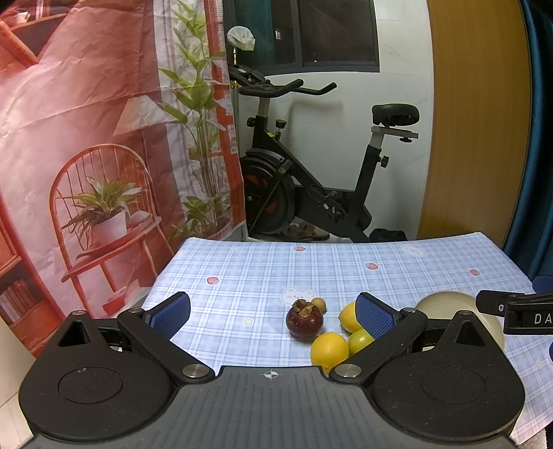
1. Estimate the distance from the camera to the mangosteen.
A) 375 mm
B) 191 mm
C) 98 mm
A)
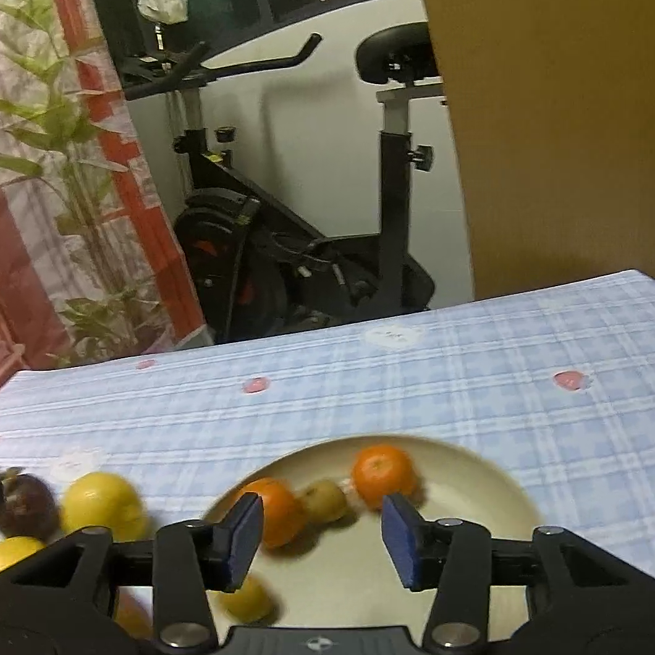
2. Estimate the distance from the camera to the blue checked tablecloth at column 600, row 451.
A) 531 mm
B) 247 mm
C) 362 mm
B)
